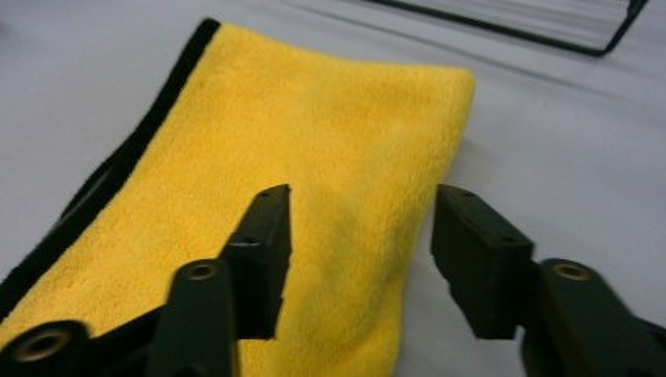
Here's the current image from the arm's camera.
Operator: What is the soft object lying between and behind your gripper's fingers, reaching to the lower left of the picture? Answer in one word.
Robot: Cloth
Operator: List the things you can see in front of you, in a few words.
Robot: Folded yellow cloth, black wire object, gripper fingers
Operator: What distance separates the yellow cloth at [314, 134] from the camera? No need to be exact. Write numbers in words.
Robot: one hundred sixty-one millimetres
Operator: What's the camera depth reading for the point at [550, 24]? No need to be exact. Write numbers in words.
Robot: two hundred three millimetres
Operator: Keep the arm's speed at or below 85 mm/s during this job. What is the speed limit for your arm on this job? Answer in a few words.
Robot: 85 mm/s
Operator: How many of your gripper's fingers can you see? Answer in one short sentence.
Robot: I can see two gripper fingers.
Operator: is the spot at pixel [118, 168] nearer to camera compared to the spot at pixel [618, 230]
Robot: nope
